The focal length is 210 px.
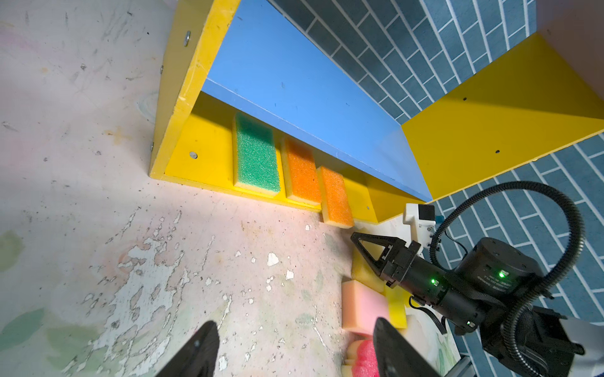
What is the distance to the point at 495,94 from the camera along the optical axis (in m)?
0.417

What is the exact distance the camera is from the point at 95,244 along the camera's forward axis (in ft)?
0.628

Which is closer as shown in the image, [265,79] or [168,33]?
[265,79]

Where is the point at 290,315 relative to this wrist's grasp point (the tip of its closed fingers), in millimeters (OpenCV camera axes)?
(-4, 91, 200)

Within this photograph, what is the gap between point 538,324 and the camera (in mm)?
254

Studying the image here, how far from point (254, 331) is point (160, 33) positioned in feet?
1.419

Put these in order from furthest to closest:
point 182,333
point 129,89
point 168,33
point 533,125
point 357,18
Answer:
point 357,18, point 533,125, point 168,33, point 129,89, point 182,333

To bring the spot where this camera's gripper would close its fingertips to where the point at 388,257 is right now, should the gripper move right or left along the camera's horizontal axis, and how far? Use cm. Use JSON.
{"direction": "right", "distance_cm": 14.6}

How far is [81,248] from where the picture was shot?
18.5 cm

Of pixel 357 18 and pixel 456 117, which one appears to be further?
pixel 357 18

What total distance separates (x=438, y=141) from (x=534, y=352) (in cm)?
37.8

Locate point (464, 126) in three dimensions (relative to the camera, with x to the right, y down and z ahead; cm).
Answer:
(35.9, -15.6, 44.6)

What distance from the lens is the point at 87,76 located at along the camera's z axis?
0.789ft

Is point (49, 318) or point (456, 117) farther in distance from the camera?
point (456, 117)

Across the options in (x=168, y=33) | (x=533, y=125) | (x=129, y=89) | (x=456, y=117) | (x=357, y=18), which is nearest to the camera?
(x=129, y=89)

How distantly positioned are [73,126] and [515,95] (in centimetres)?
66.8

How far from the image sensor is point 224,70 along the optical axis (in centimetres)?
17.0

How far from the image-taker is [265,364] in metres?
0.248

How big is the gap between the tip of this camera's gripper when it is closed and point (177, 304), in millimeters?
173

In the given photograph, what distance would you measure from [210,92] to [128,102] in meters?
0.172

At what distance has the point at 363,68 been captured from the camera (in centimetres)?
60.9

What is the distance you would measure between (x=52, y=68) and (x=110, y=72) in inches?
1.96

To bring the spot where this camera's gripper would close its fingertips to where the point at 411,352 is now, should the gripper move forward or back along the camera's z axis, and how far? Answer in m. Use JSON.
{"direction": "back", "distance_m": 0.023}

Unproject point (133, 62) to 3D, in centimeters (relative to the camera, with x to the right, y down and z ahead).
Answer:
(-21.4, -18.0, 28.3)

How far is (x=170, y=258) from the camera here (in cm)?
22.6

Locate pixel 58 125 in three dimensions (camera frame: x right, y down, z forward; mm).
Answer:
(-230, -75, 207)

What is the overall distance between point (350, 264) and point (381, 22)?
542 mm
